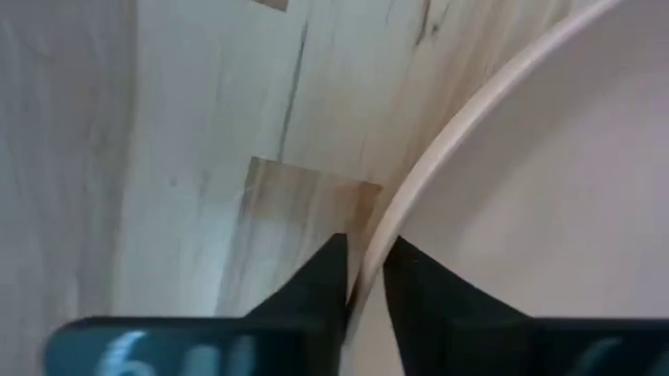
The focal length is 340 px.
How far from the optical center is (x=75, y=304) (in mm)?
113

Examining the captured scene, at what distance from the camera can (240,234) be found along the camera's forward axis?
116 millimetres

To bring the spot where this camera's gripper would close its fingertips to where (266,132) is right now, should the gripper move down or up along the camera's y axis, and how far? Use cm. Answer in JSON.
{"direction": "up", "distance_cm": 3.7}

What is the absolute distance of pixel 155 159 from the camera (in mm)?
100

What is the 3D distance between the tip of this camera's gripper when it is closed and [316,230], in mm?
22

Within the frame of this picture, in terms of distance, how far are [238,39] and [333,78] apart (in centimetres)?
2.9

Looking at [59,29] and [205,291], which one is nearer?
[59,29]

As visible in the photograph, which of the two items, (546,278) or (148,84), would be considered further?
(546,278)

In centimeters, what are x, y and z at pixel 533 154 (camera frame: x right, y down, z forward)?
(6.6, -1.2, 11.3)

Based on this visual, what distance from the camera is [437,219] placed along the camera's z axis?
111 millimetres

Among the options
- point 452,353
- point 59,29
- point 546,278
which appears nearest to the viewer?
point 452,353

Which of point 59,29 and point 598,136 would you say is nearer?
point 59,29

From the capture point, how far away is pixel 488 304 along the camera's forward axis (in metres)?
0.063

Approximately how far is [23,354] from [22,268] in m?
0.036

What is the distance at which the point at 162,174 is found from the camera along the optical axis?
4.03 inches

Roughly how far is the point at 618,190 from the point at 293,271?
12.7cm

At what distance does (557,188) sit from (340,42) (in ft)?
0.306

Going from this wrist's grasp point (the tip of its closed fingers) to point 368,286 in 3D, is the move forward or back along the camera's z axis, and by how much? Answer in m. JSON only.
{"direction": "back", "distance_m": 0.023}

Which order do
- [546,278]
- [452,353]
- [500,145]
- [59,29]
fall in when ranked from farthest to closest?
[546,278], [500,145], [59,29], [452,353]

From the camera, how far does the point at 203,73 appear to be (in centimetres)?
9.4

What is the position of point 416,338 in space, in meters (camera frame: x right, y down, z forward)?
(0.017, 0.033, 0.074)

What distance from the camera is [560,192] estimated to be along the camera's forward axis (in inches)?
4.86

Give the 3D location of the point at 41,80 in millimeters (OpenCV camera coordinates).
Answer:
(-76, -28, 86)

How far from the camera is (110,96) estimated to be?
91 millimetres

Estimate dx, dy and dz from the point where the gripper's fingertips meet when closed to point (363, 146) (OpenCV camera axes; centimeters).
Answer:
(-0.1, -3.4, 0.3)

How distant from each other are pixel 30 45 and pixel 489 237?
14.8 cm

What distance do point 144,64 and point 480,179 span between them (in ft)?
0.344
